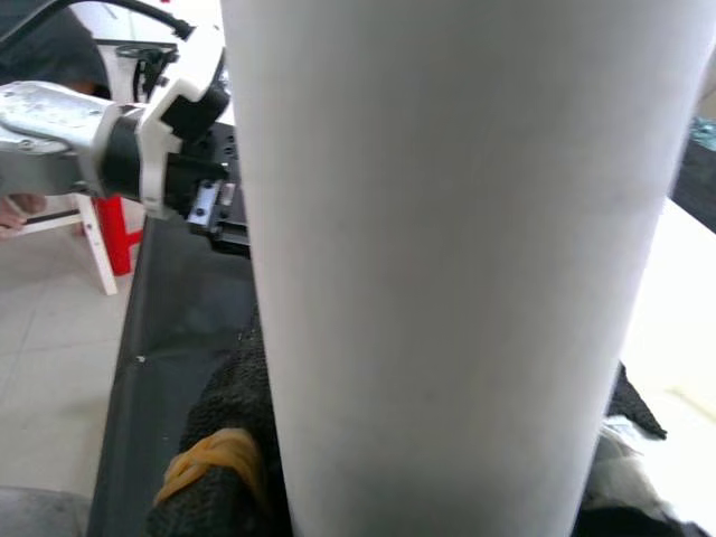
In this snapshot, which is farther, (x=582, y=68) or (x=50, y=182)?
(x=50, y=182)

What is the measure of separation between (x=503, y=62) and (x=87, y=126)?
253mm

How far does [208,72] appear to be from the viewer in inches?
8.69

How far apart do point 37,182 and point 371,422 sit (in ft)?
0.85

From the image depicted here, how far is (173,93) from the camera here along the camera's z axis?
0.722 ft

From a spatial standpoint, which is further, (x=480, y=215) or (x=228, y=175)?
(x=228, y=175)

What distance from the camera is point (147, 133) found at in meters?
0.23

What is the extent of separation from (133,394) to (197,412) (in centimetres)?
23.2

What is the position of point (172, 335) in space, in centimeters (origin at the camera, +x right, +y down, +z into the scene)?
(-12.4, 4.7, 30.5)

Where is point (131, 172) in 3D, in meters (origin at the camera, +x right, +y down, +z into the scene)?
(-0.122, -0.050, 0.244)

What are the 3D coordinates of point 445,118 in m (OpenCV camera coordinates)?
(0.009, -0.014, 0.044)

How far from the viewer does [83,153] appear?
237 mm

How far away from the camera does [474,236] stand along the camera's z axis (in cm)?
4.7

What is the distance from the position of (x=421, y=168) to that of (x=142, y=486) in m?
0.25

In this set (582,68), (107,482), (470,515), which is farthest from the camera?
(107,482)

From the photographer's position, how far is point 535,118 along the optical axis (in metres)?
0.04

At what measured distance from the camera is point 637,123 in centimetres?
4.6

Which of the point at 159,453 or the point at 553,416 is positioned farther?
the point at 159,453

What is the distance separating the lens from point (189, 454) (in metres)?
0.06

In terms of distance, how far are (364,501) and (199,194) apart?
215 mm

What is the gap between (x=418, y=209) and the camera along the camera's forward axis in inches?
1.86

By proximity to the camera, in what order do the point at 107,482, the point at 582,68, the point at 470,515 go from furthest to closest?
1. the point at 107,482
2. the point at 470,515
3. the point at 582,68

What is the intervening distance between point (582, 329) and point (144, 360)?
0.943 ft
